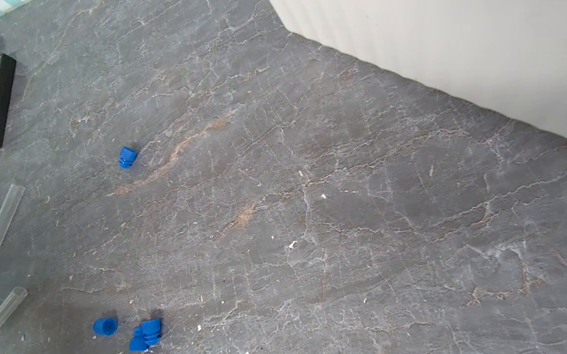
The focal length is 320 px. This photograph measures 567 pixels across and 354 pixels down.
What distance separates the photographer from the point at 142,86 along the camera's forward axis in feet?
1.325

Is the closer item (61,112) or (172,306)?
(172,306)

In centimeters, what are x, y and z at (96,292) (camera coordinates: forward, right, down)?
(34.2, -20.5, 12.0)

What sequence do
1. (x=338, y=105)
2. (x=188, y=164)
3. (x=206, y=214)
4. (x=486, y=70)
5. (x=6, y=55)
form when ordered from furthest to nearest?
(x=6, y=55)
(x=188, y=164)
(x=206, y=214)
(x=338, y=105)
(x=486, y=70)

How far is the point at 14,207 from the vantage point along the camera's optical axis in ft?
1.445

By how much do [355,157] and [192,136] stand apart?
18.0cm

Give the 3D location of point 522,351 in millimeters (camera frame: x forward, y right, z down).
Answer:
(192, 154, 105)

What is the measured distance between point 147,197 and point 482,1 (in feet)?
1.077

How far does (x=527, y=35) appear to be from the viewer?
0.157m

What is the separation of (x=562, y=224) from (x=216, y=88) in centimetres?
32.1

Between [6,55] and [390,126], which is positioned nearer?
[390,126]

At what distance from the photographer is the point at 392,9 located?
202 millimetres

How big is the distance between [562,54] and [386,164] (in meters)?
0.125

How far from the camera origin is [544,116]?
0.665 feet

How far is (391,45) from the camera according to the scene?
0.236 meters

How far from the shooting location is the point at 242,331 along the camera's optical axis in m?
0.267

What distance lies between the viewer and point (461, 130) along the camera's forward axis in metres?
0.246

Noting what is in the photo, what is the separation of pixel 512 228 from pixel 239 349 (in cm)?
22.9

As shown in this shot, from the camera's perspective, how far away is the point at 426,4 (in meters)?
0.180

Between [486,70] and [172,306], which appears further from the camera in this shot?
[172,306]

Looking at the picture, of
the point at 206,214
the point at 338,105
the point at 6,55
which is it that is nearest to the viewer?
the point at 338,105

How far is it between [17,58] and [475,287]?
27.69 inches

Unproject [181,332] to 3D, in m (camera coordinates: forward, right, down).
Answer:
(0.289, -0.096, 0.137)
